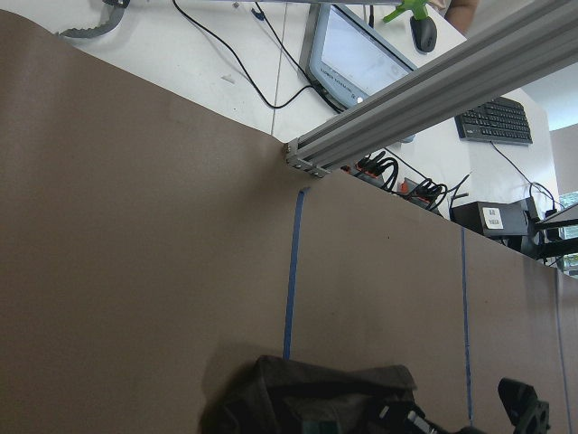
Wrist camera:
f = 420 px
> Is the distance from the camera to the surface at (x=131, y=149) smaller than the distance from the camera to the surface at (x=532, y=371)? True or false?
True
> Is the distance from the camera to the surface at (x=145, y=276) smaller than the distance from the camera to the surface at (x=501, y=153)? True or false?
True
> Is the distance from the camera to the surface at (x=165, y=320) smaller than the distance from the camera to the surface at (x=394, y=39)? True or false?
True
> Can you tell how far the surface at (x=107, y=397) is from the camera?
It's about 38.1 cm away.
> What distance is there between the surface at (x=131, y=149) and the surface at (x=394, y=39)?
That's roughly 79.0 cm.
